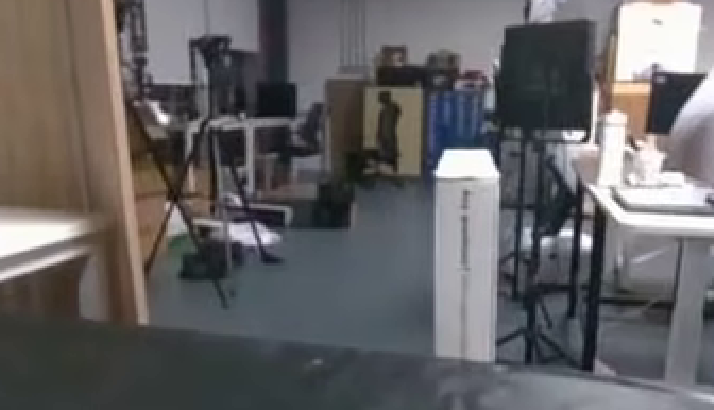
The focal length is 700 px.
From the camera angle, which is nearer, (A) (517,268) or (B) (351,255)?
(A) (517,268)

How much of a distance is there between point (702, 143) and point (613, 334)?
102.6 cm

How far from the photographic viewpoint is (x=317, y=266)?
4185mm

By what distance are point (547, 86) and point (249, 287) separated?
6.927 feet

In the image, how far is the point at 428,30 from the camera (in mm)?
7396

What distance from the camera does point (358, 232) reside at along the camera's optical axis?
202.83 inches

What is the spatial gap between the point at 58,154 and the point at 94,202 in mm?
203

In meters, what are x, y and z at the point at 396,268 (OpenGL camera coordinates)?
(0.237, -0.381, -4.134)

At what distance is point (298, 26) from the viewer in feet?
24.985

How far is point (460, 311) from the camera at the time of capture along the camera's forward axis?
1251 mm

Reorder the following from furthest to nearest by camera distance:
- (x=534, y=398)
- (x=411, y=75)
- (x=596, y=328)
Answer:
1. (x=411, y=75)
2. (x=596, y=328)
3. (x=534, y=398)

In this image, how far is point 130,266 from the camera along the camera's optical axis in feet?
4.234

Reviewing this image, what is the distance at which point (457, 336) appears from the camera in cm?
126.0

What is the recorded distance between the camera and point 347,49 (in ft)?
24.768

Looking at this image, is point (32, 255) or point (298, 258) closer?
point (32, 255)

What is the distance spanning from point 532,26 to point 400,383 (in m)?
1.830

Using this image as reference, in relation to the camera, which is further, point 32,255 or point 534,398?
point 32,255

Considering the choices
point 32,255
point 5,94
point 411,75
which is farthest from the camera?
point 411,75

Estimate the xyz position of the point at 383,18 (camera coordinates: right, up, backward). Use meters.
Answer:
(0.291, 1.918, -7.478)

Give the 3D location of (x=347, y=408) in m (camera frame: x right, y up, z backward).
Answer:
(-0.007, -0.157, -0.529)

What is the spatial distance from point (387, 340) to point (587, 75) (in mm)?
1428

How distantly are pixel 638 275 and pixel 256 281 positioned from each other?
2022 millimetres

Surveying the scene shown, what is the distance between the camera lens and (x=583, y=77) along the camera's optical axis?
2.078 metres
